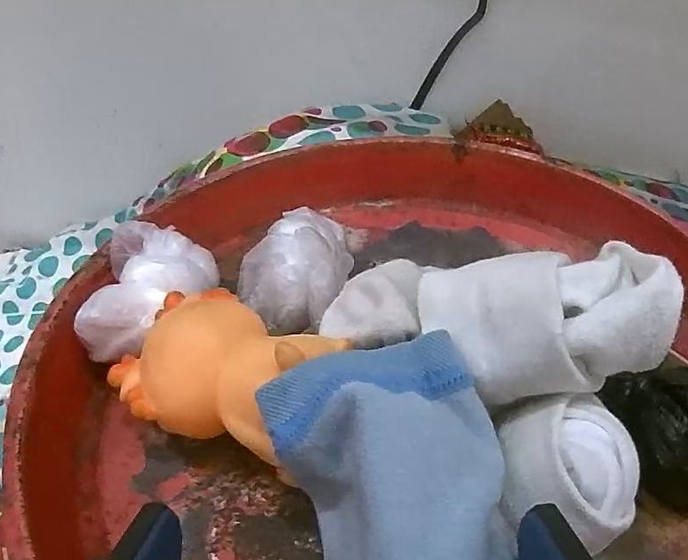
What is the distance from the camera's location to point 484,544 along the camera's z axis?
0.372ft

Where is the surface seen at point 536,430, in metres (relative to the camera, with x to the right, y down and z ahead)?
(0.055, 0.042, 0.142)

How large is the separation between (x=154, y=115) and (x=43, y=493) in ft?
1.243

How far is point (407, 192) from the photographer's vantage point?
314 mm

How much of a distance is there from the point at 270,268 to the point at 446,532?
0.122 metres

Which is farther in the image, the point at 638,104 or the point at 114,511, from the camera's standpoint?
the point at 638,104

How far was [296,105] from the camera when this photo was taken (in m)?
0.420

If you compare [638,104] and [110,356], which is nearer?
[110,356]

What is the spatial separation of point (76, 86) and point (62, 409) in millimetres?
377

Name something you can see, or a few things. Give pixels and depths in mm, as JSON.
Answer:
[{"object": "black bag", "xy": [678, 432], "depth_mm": 152}, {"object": "orange rubber toy", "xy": [200, 375], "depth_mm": 164}, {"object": "blue sock", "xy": [404, 510], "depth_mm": 115}]

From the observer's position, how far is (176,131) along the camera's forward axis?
0.452m

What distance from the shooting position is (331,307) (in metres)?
0.197

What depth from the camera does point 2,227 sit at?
1.853ft

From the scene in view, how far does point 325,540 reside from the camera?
0.453 feet

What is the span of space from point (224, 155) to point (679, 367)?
289 millimetres

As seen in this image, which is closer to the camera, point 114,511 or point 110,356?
point 114,511

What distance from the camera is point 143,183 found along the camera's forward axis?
49.2cm

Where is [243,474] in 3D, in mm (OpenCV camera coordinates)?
(-36, 67, 177)
